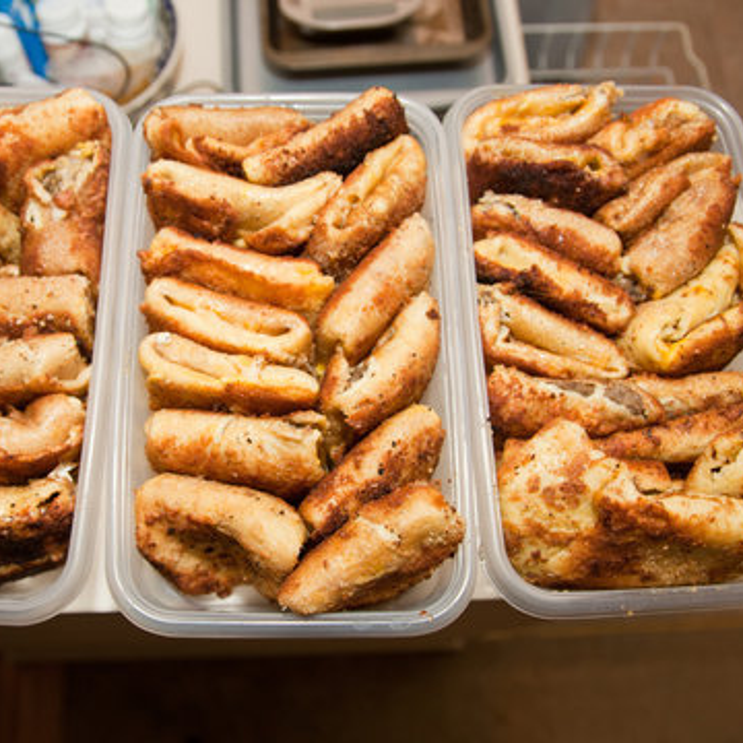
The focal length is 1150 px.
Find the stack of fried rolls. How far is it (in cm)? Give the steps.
Location: (292, 358)
Edge pixels: (275, 106), (304, 614)
Size in the image = √((304 - 275)² + (614 - 106)²) = 509 px
Real size ≈ 23.3 cm
Distance from the camera = focal length · real size / size in the image = 1150 · 23.3 / 509 = 52.6 cm
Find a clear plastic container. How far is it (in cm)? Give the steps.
Location: (440, 399)
Edge pixels: (246, 634), (349, 98)
Size in the image = √((349 - 246)² + (634 - 98)²) = 546 px
Real size ≈ 25.1 cm
Distance from the camera = focal length · real size / size in the image = 1150 · 25.1 / 546 = 52.9 cm
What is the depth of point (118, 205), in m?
0.577
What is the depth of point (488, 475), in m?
0.517
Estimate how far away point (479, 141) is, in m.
0.585
